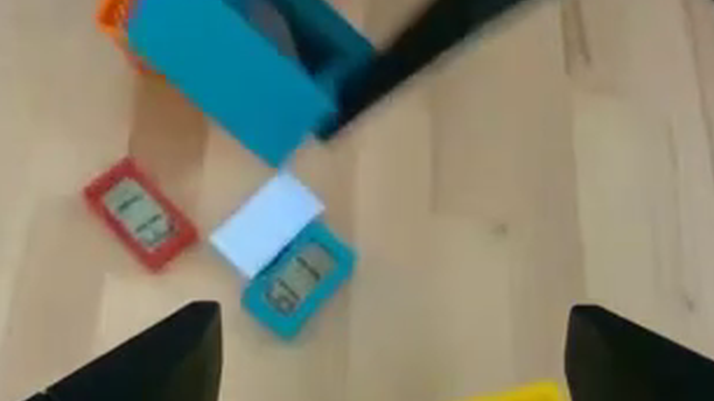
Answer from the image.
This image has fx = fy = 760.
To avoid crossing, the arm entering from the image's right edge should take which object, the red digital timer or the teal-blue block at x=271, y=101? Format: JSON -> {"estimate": "the teal-blue block"}
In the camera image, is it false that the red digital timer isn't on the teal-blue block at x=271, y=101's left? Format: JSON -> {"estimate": "yes"}
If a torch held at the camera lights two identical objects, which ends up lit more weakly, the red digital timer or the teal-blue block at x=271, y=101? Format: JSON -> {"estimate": "the red digital timer"}
